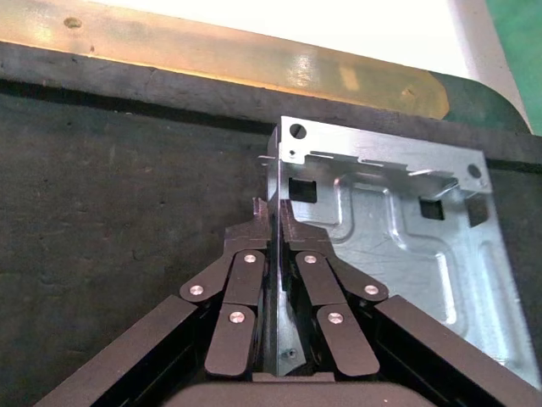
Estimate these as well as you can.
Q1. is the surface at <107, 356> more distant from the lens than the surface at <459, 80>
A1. no

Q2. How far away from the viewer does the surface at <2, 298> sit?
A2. It's about 0.118 meters away.

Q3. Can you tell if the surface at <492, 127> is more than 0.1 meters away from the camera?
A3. yes

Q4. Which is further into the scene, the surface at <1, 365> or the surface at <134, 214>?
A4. The surface at <134, 214> is deeper.

